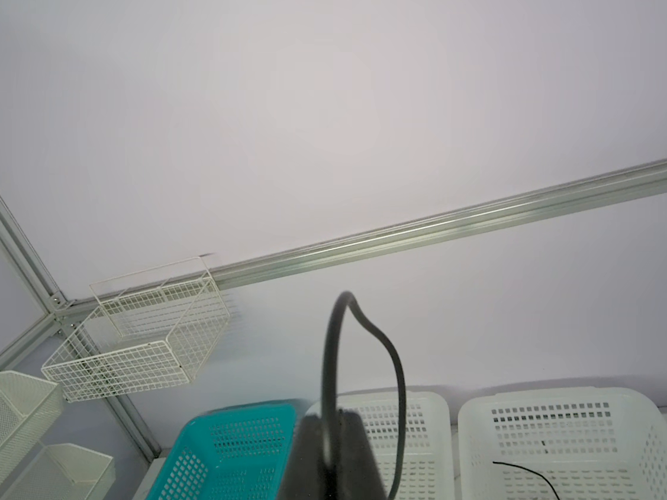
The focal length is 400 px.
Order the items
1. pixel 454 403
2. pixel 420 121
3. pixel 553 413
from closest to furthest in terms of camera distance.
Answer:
1. pixel 420 121
2. pixel 553 413
3. pixel 454 403

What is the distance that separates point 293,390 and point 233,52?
1.978 feet

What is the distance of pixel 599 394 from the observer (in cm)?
61.5

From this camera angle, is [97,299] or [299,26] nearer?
[299,26]

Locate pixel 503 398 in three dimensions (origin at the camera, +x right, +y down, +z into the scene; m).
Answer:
(0.267, 0.215, 0.663)

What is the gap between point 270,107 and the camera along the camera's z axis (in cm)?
56.4

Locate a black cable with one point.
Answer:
[334,343]

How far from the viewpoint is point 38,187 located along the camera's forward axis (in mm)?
708

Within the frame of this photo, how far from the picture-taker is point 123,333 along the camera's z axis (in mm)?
847

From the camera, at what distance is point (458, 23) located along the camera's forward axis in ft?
1.55

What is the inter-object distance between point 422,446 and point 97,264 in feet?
2.23

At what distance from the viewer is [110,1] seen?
0.53 meters

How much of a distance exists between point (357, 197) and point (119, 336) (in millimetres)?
598

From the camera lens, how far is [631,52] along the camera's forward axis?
1.508 feet

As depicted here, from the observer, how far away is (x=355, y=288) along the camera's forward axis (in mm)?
687

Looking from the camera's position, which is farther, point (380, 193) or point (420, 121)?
point (380, 193)

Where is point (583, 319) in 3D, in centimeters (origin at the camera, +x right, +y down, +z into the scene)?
(38.7, 9.7, 64.0)

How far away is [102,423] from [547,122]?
101.8 cm
